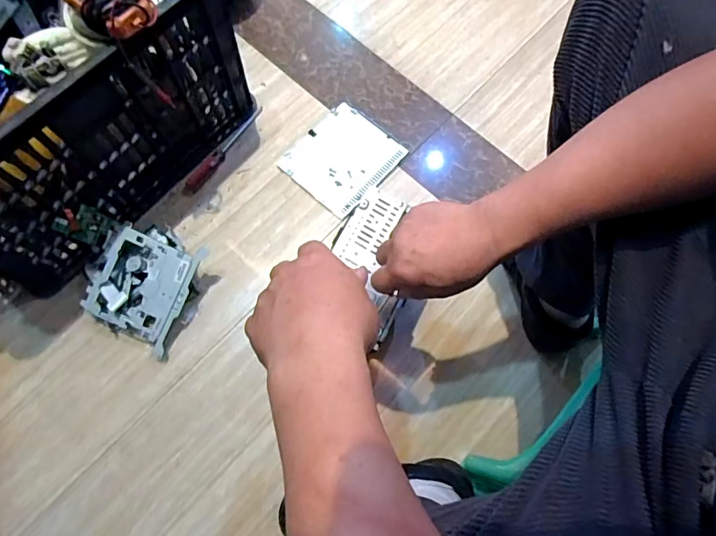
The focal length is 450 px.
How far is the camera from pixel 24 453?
2.168 ft

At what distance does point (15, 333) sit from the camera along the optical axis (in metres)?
0.710

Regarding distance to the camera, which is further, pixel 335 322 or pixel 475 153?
pixel 475 153

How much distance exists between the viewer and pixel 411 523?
20.7 centimetres

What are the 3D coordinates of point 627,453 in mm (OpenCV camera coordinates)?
(197, 135, 330)

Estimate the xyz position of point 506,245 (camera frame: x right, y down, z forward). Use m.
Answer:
(0.122, -0.019, 0.370)

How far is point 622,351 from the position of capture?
0.369 metres

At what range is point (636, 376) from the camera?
1.160 feet

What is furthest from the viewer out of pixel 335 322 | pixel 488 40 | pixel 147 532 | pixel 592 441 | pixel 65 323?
pixel 488 40

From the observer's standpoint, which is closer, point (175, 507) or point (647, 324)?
point (647, 324)

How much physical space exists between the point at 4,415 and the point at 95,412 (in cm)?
13.2

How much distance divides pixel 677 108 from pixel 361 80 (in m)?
0.629

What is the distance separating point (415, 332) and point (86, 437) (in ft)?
1.685

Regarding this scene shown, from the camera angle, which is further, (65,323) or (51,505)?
(65,323)

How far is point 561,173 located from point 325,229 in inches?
18.27

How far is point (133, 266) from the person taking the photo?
0.698 meters

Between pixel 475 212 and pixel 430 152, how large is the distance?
459 millimetres

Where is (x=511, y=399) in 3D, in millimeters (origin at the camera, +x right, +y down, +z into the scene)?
(233, 201, 688)

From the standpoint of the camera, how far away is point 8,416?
2.209 feet

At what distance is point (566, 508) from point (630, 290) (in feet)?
0.601

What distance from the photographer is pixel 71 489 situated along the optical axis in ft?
2.120

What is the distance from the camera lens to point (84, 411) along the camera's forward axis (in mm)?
677

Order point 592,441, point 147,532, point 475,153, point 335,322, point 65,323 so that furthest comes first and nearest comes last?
1. point 475,153
2. point 65,323
3. point 147,532
4. point 592,441
5. point 335,322
